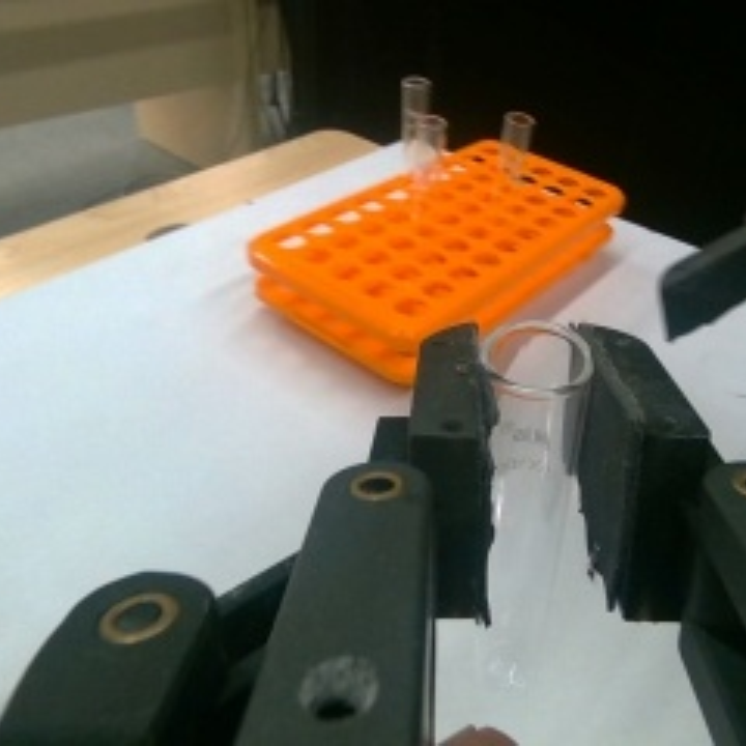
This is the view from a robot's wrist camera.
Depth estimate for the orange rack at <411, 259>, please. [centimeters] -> 37.7cm or so.
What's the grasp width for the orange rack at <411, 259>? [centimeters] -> 9.2cm or so.
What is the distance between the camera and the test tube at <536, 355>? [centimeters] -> I'd say 11.0cm.
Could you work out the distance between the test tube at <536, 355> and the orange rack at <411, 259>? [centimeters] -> They're about 27.6cm apart.
